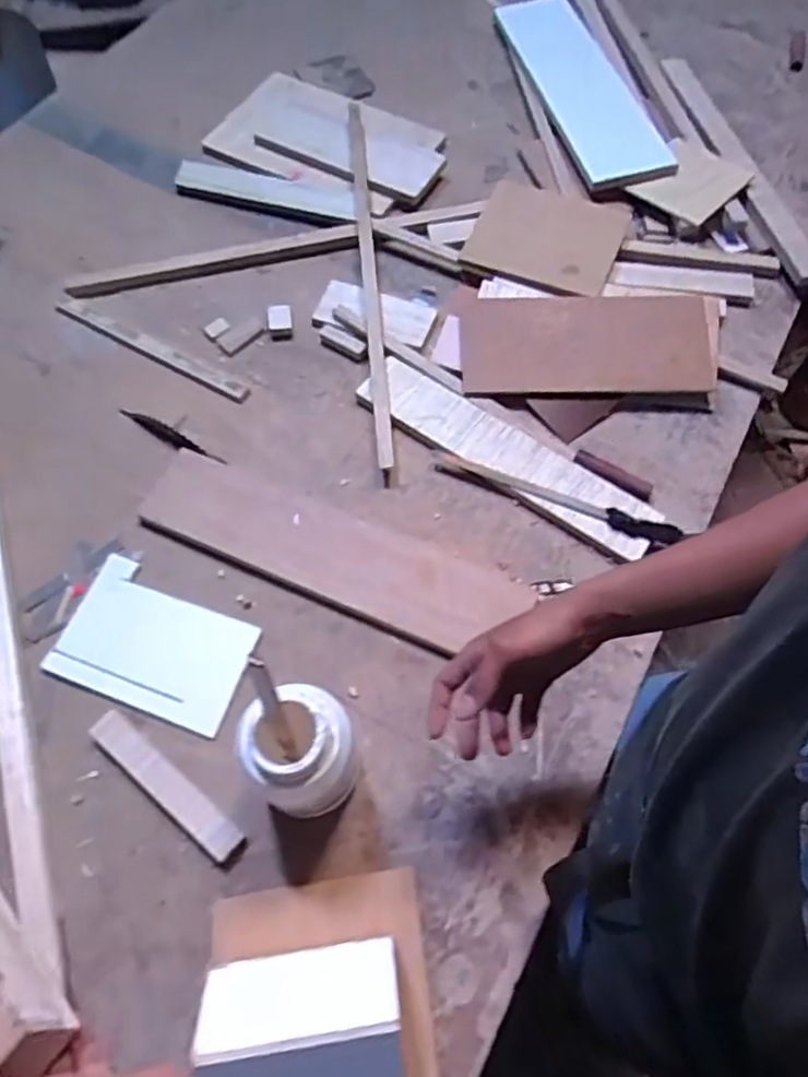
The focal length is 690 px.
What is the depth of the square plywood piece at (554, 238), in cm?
97.2
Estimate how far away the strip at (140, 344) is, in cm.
91.4
